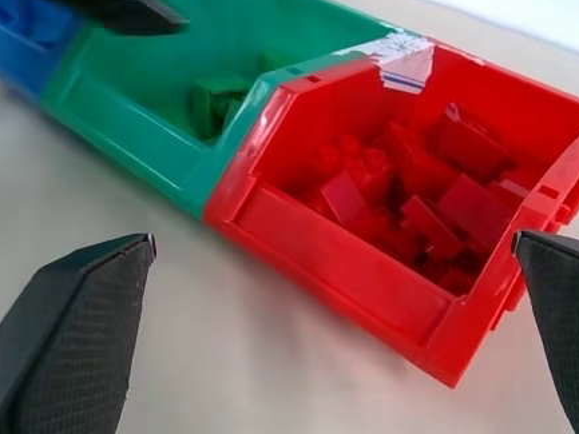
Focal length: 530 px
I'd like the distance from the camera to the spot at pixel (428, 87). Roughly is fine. ~30 cm
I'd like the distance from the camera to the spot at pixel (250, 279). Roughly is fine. ~23 cm
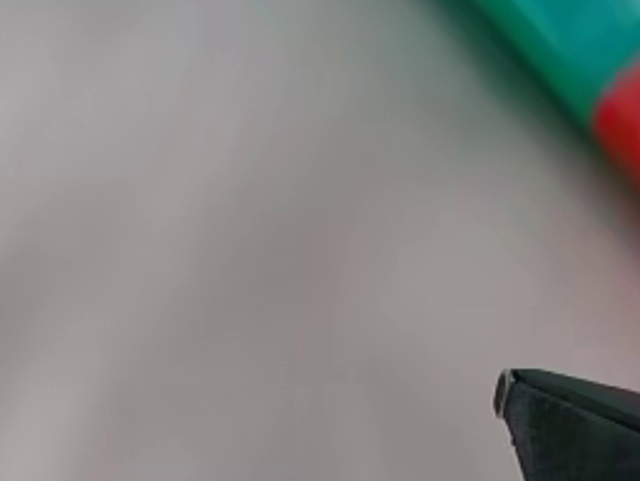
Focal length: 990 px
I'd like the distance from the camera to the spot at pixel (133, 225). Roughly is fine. ~19 cm
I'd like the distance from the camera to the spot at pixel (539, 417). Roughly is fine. ~10 cm
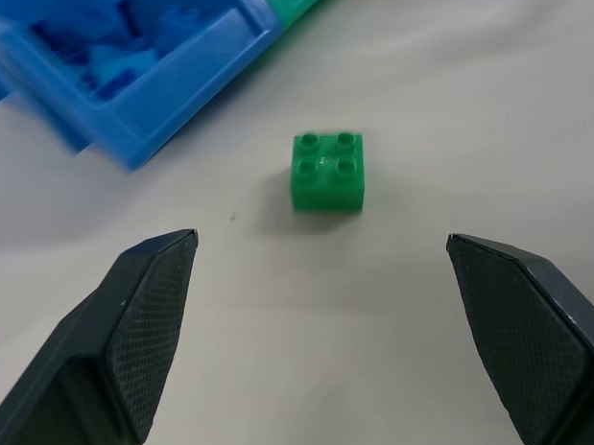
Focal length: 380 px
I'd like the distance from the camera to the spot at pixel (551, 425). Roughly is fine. ~6 cm
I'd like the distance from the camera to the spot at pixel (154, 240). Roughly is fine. ~9 cm
